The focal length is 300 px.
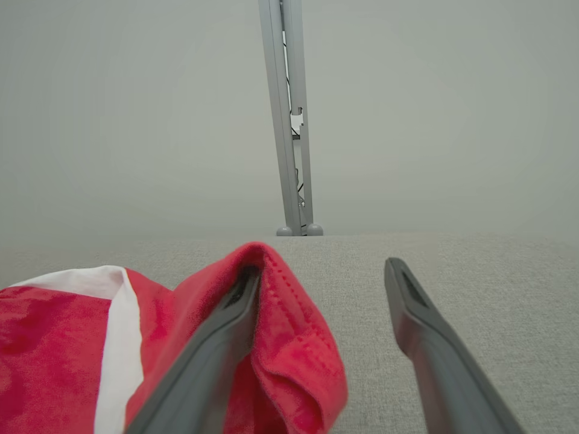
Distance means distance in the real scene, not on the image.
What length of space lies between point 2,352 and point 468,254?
0.424 metres

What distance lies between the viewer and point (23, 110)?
0.685 meters

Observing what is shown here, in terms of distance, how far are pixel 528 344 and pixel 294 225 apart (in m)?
0.558

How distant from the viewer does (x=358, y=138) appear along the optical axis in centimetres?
62.4

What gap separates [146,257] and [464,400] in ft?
1.329

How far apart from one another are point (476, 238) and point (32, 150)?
35.79 inches

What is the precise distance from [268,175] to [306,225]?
151 mm

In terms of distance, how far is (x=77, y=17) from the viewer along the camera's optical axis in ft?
1.957

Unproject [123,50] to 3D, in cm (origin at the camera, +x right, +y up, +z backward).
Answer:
(-31.0, 31.1, -61.1)

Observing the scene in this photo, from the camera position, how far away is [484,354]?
0.203m

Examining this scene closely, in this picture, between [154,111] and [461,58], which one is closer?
[461,58]

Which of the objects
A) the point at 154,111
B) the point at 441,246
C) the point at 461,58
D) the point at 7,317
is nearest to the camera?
the point at 7,317

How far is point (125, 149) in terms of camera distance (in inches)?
27.36

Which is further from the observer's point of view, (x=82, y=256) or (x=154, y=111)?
(x=154, y=111)

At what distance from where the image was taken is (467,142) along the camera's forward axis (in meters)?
0.591

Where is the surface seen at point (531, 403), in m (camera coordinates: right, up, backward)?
(0.157, -0.121, -0.166)

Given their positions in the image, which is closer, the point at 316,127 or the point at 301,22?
the point at 301,22

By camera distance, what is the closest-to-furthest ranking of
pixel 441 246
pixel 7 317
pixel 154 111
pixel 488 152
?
pixel 7 317 < pixel 441 246 < pixel 488 152 < pixel 154 111

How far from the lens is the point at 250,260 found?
0.315ft

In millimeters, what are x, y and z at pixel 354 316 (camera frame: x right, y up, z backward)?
(57, -87, -252)

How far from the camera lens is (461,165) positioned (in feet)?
2.009

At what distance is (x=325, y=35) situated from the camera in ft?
1.831

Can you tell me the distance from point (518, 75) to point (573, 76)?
10.2 centimetres
